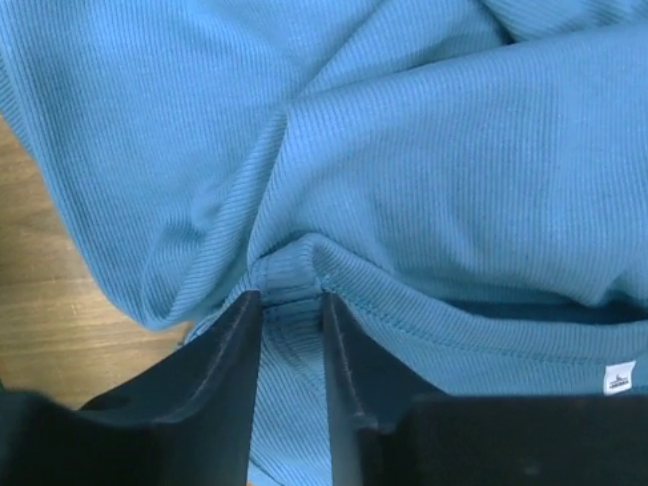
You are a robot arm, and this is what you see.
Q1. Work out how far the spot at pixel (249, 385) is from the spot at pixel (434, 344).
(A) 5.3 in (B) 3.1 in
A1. B

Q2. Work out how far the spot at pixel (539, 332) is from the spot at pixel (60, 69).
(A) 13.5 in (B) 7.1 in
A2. B

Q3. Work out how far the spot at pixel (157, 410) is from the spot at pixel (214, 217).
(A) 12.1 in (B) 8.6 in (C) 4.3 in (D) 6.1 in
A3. C

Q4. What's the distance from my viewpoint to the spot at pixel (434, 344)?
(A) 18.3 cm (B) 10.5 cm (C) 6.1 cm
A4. A

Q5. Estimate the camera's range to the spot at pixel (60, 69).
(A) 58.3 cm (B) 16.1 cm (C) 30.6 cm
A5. B

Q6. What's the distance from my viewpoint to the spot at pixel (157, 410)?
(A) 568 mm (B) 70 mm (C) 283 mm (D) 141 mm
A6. B

